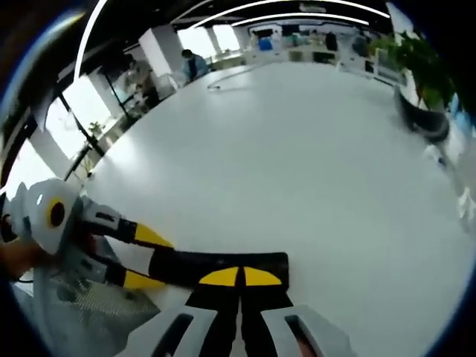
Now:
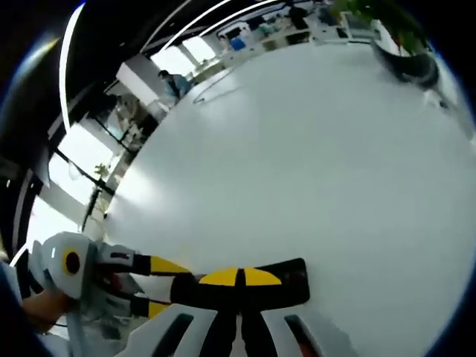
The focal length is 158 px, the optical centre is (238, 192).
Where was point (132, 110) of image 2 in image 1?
[141, 77]
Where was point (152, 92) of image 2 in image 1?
[167, 66]
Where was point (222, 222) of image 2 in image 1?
[212, 204]
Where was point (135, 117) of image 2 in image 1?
[143, 85]
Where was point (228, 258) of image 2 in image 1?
[211, 240]
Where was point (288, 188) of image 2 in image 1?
[283, 188]
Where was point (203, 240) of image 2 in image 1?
[189, 218]
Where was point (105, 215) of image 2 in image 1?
[89, 173]
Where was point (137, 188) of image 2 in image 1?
[128, 154]
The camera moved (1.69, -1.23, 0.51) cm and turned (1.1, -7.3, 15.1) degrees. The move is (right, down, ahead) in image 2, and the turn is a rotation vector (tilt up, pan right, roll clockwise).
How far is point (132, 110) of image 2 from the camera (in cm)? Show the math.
Same point in image 1: (141, 77)
Lens distortion: too large to triangulate
Estimated depth ≈ 185.6 cm
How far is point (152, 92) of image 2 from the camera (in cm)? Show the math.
Same point in image 1: (167, 66)
Lens distortion: too large to triangulate
Estimated depth ≈ 282.3 cm
